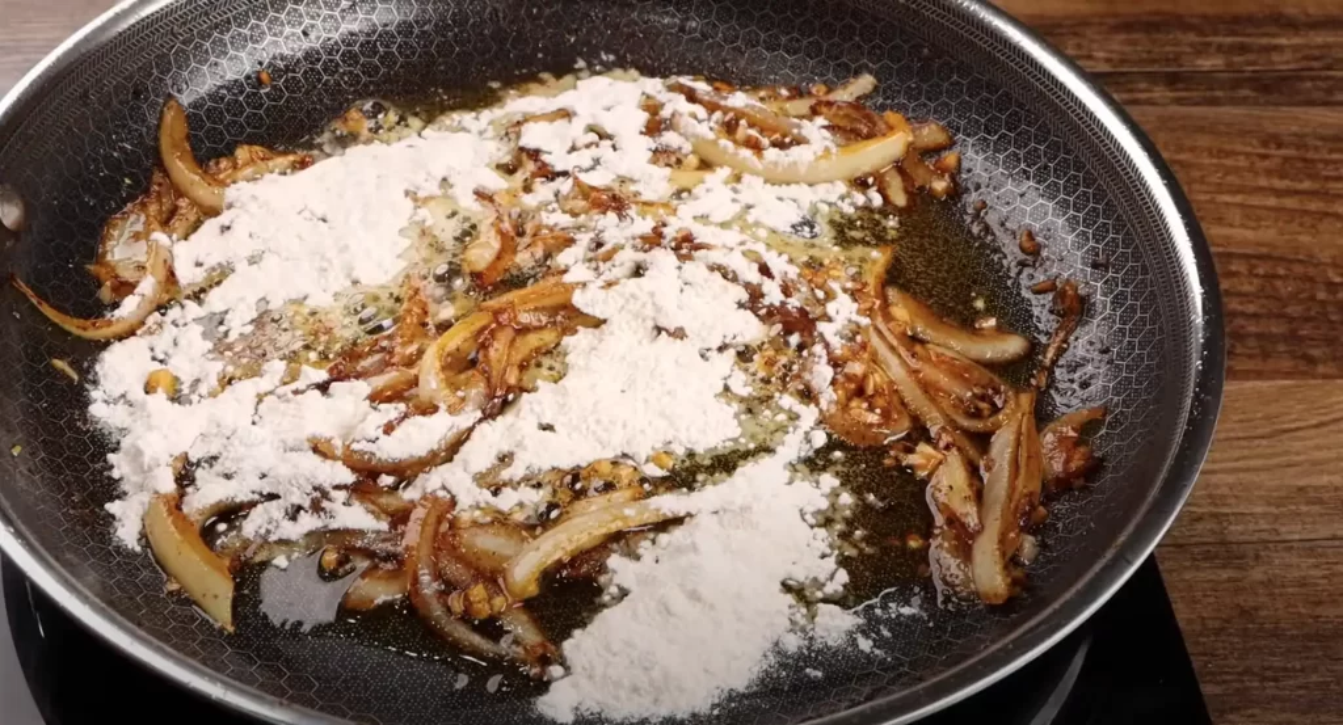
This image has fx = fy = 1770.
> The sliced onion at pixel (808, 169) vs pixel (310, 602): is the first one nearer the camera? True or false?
False
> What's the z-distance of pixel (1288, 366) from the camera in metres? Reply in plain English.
The camera's distance to pixel (1288, 366) comes out to 0.415 meters.
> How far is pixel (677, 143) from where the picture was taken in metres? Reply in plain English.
The camera sees pixel (677, 143) at a depth of 0.433 meters.
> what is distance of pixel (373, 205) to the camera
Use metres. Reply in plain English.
Pixel (373, 205) has a depth from the camera of 0.413 meters.
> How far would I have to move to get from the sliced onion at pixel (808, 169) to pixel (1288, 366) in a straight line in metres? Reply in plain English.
The Euclidean distance from the sliced onion at pixel (808, 169) to pixel (1288, 366) measures 0.122 meters.
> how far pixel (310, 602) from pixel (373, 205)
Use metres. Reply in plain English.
distance from pixel (310, 602) to pixel (373, 205) is roughly 0.104 meters
